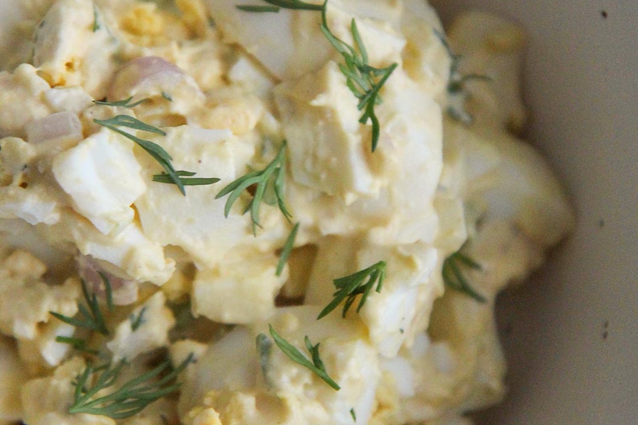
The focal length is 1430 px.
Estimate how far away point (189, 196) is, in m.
0.211
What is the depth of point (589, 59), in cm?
24.0
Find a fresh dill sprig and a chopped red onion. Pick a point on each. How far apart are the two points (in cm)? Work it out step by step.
Fresh dill sprig: at (348, 54), depth ≈ 21.7 cm
Chopped red onion: at (146, 78), depth ≈ 21.2 cm
Difference across the image ≈ 3.0 cm
Depth difference = 21.7 - 21.2 = 0.5 cm
Straight-line distance = √(difference across the image² + depth difference²) = √(3.0² + 0.5²) = 3.0 cm
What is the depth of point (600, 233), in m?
0.240
